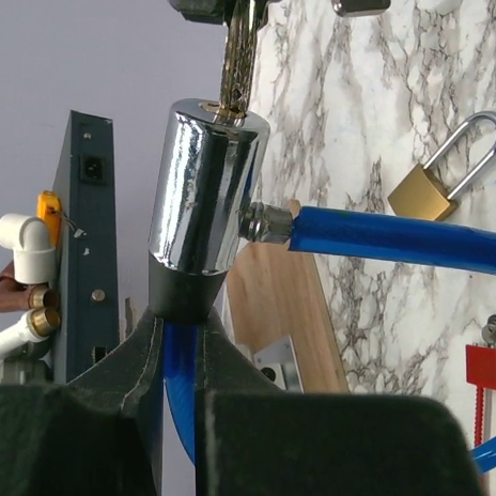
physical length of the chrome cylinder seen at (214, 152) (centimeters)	4.1
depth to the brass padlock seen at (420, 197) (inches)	15.1
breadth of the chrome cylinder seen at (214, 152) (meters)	0.025
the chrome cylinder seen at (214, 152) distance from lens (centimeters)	10.0
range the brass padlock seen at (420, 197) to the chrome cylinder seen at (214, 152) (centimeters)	34.6
